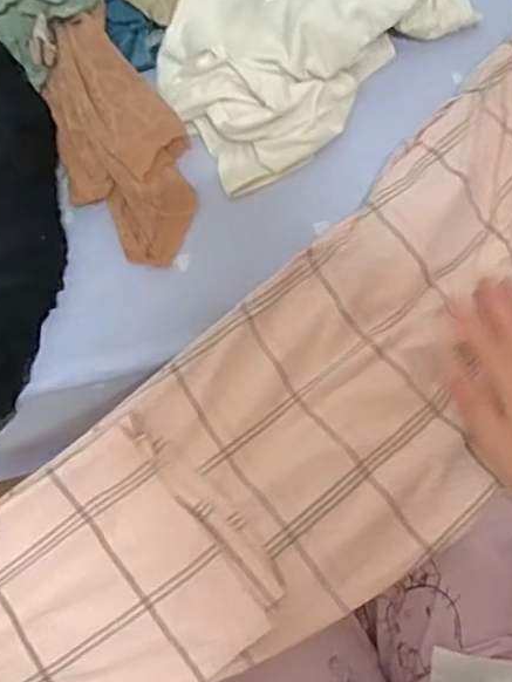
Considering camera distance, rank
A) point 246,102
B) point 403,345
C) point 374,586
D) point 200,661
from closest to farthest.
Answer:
point 200,661
point 374,586
point 403,345
point 246,102

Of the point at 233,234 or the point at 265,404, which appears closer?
the point at 265,404

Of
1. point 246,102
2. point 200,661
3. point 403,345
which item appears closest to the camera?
point 200,661

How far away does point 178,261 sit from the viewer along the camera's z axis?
544mm

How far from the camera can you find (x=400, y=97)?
0.58 meters

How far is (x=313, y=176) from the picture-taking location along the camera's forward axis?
558 mm

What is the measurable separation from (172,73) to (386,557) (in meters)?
0.42

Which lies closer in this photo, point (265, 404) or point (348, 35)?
point (265, 404)

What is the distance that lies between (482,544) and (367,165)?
30.2 cm

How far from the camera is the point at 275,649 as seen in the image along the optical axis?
423mm

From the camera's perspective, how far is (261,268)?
54.9 centimetres

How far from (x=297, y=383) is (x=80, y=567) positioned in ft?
0.63

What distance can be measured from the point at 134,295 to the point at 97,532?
7.39 inches

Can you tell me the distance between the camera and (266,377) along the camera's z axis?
1.647ft

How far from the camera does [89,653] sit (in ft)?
1.30

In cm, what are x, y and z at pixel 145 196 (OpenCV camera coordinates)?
(-8.6, -11.3, 54.6)

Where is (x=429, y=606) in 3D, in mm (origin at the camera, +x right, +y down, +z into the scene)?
(125, 192, 483)

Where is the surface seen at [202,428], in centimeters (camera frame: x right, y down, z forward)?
(-3.8, 6.2, 48.6)

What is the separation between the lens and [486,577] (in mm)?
466

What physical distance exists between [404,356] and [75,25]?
0.37 metres

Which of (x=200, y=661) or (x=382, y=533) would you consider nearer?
(x=200, y=661)

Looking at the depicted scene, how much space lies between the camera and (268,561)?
1.443ft

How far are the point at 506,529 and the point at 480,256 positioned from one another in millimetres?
200
